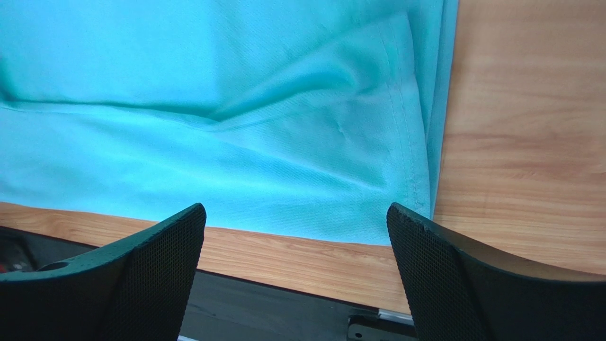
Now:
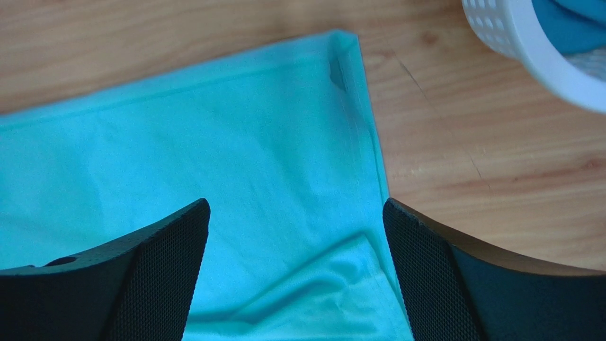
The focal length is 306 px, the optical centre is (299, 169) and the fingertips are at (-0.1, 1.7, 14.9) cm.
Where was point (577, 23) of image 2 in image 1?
out of view
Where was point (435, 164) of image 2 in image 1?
out of view
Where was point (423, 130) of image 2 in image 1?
out of view
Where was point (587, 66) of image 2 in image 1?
out of view
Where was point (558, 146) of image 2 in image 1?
out of view
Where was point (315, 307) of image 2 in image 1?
[306, 114]
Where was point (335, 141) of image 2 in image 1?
out of view
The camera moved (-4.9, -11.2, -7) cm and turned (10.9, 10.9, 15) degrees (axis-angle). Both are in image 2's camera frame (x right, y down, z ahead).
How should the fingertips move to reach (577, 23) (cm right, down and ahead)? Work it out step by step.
In image 1: out of view, so can't triangulate
Depth ≈ 17.9 cm
Right of the camera ≈ 16.5 cm
Down from the camera ≈ -8.6 cm
Offset = (right, down, depth) - fingertips = (16.5, -8.6, 17.9) - (-0.1, 1.7, 14.9) = (16.6, -10.3, 3.0) cm
Would the fingertips close on that exact spot? no
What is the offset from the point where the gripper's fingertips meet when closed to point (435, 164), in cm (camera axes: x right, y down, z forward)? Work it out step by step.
In image 1: out of view, so can't triangulate
Depth ≈ 23.1 cm
Right of the camera = (x - centre x) * depth / focal length = (435 - 299) * 23.1 / 306 = 10.3 cm
Down from the camera = (y - centre y) * depth / focal length = (164 - 169) * 23.1 / 306 = -0.4 cm
Offset = (right, down, depth) - fingertips = (10.3, -0.4, 23.1) - (-0.1, 1.7, 14.9) = (10.4, -2.1, 8.2) cm
Would the fingertips close on that exact spot? no
